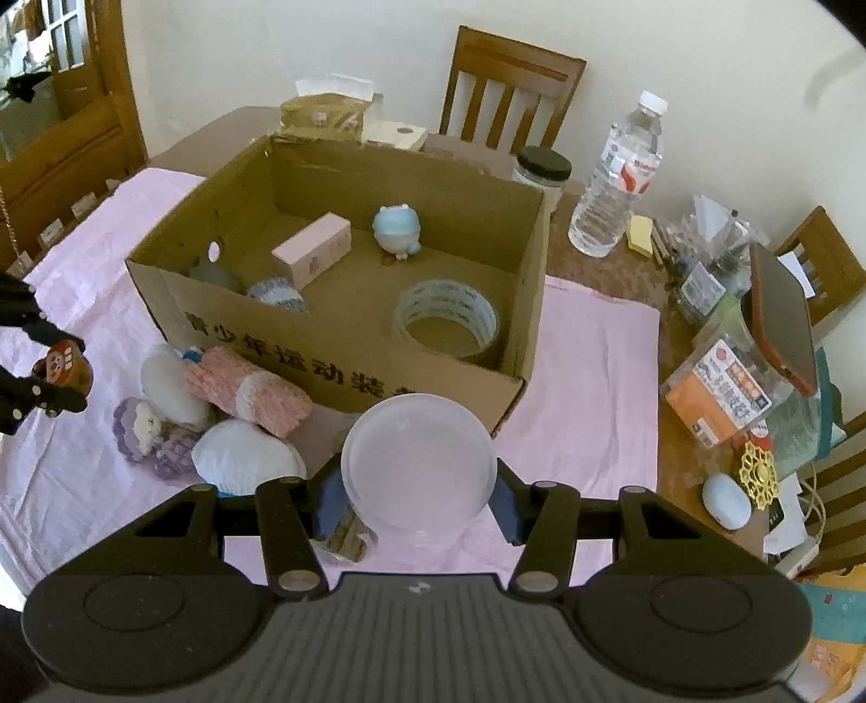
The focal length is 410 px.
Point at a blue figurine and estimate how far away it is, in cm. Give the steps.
Pixel: (396, 226)
Edge pixels: (372, 235), (420, 230)
Apparent size = √((420 - 372)² + (235 - 230)²) = 48 px
Real size ≈ 4.6 cm
Depth = focal length · real size / apparent size = 410 · 4.6 / 48 = 39.3 cm
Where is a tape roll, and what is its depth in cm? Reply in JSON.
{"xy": [446, 319], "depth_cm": 36.0}
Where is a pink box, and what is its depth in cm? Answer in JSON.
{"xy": [312, 249], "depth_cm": 34.5}
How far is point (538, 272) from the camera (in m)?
0.259
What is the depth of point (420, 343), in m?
0.342
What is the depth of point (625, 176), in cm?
36.2
